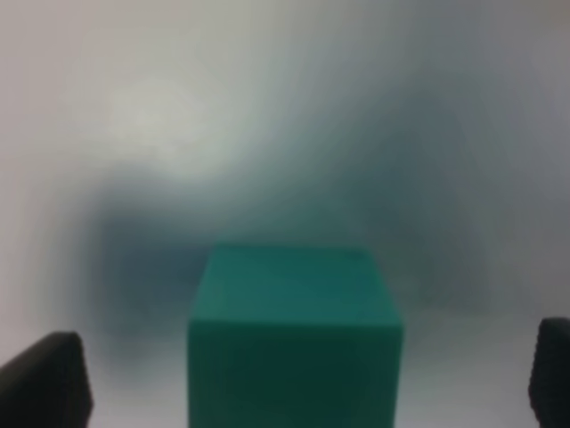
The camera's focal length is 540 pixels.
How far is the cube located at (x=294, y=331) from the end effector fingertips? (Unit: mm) roughly 15 mm
